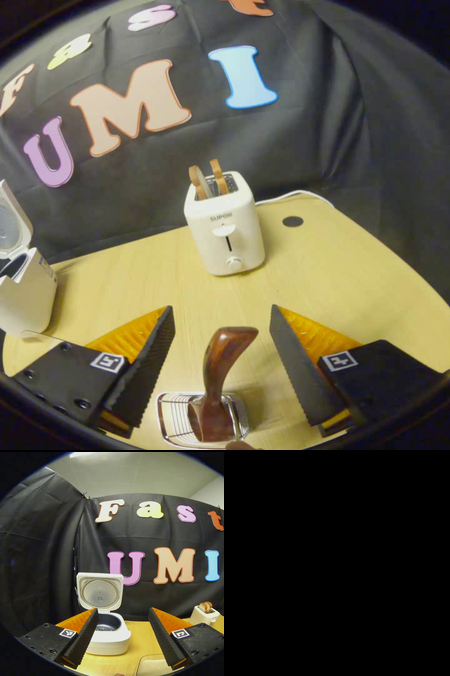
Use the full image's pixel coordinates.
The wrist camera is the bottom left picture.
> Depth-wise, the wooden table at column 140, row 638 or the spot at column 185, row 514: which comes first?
The wooden table at column 140, row 638 is closest.
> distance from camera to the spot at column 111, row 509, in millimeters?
Estimated at 823 mm.
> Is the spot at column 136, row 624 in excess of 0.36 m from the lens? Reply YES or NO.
YES
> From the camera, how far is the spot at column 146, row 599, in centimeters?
Estimated at 68.3 cm.
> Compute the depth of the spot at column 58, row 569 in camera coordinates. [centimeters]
Close to 65.6 cm.
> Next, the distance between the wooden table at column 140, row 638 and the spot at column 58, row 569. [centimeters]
That's roughly 74.0 cm.
